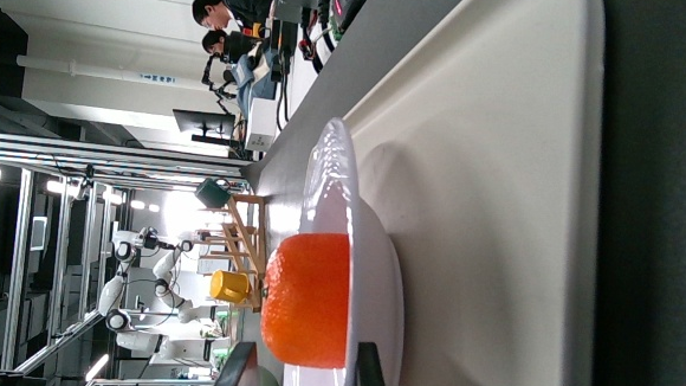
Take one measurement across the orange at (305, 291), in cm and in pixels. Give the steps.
Physical size ≈ 6.1 cm
Edge pixels: (303, 364), (307, 233)
Apparent size = sqrt((307 - 303)^2 + (364 - 233)^2) = 131 px
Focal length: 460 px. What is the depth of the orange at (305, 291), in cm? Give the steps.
Distance from the camera = focal length * physical size / apparent size = 460 * 6.1 / 131 = 21.4 cm
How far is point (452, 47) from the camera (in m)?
0.185
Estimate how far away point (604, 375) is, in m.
0.104
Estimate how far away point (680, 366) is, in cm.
8.7
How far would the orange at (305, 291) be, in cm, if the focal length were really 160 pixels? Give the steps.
Distance from the camera = focal length * physical size / apparent size = 160 * 6.1 / 131 = 7.5 cm
